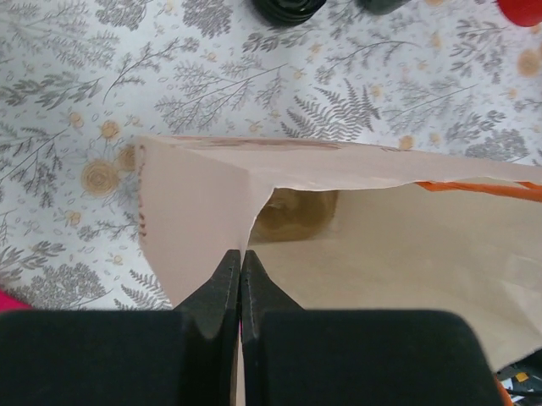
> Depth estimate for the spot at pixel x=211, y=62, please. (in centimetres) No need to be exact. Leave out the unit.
43
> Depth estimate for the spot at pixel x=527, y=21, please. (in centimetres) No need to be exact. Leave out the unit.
54
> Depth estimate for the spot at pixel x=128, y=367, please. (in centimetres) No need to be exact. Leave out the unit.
3
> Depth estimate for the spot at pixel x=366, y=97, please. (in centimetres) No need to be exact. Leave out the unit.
48
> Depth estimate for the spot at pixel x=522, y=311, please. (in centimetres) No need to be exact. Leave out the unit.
24
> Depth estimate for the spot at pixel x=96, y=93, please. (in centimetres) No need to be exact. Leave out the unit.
39
